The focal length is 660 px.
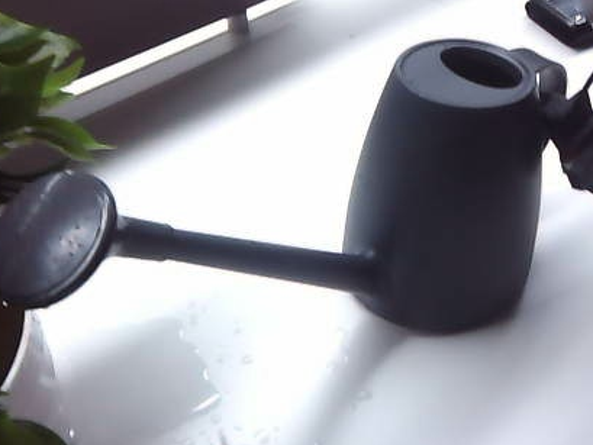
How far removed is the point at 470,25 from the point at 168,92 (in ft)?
1.08

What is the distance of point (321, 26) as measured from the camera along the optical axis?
728mm

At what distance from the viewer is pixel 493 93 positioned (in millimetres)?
361

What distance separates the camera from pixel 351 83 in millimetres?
655

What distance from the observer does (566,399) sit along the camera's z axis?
0.41 meters

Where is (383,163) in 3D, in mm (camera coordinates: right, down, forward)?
(52, -36, 393)

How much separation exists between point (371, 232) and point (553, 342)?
0.15 m

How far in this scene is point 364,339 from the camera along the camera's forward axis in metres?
0.45

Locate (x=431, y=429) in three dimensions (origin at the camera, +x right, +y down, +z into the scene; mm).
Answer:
(84, 129, 404)

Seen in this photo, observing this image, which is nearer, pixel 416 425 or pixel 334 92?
pixel 416 425

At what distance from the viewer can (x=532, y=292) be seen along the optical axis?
0.47 metres

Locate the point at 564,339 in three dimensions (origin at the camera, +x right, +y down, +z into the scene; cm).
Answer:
(18.3, 8.0, 44.0)

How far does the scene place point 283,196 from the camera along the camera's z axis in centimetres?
55.4

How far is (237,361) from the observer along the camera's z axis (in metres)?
0.45

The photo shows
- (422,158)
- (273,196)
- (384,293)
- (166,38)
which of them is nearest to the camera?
(422,158)

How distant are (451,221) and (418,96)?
0.260 ft

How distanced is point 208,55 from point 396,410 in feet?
1.45

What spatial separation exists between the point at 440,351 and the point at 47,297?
0.903 feet

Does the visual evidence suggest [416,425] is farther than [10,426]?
Yes

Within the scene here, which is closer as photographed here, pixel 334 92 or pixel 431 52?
pixel 431 52

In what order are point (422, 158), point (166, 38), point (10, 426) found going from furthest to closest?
point (166, 38)
point (422, 158)
point (10, 426)

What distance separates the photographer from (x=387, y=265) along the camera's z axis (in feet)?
1.39

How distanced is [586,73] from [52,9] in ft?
1.63
